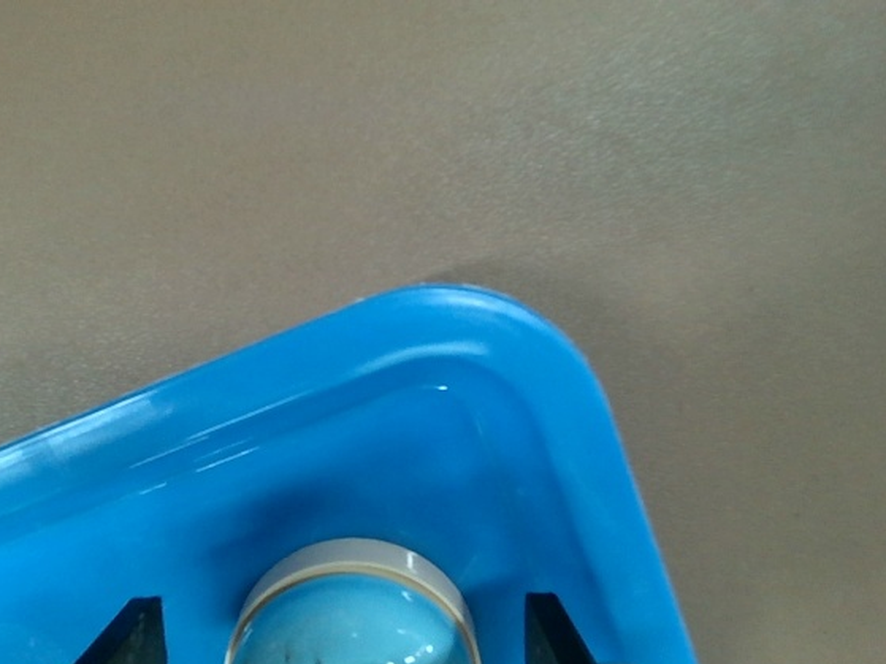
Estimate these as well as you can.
end effector lateral offset to the blue tray at x=431, y=420 - Right 2.3 centimeters
the blue tray at x=431, y=420 vertical offset from gripper line, end-effector frame - Up 5.1 centimeters
